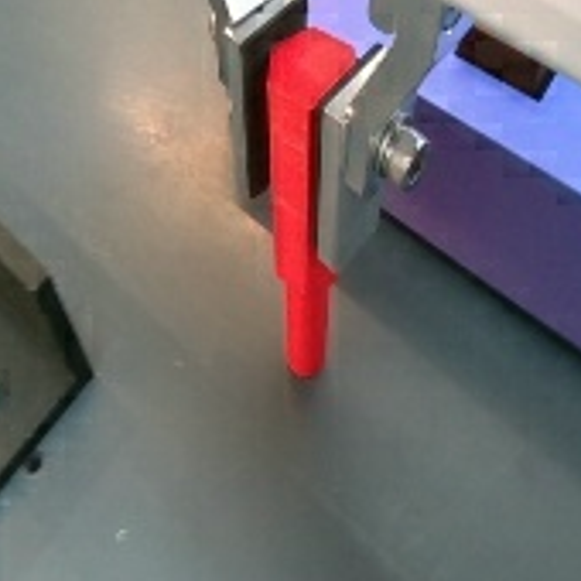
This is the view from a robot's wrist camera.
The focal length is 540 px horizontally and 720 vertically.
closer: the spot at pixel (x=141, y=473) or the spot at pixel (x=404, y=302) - The spot at pixel (x=141, y=473).
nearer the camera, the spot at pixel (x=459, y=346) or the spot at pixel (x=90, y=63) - The spot at pixel (x=459, y=346).
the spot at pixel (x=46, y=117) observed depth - 263 mm.
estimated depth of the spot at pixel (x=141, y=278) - 220 mm.
